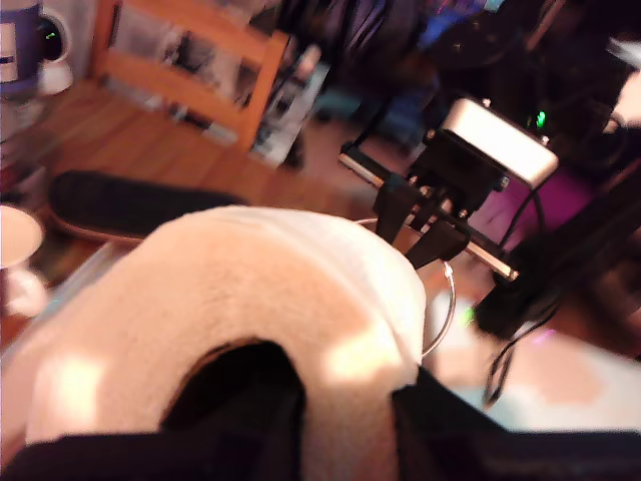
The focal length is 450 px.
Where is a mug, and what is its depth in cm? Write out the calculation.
Pixel: (25, 296)
Endpoints: (19, 209), (26, 315)
Apparent size = √((26 − 19)² + (315 − 209)²) = 106 px
Physical size ≈ 10.0 cm
Distance = focal length × physical size / apparent size = 450 × 10.0 / 106 = 42.5 cm
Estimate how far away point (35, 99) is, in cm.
62.9
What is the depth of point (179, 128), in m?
0.776
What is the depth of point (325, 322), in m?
0.095
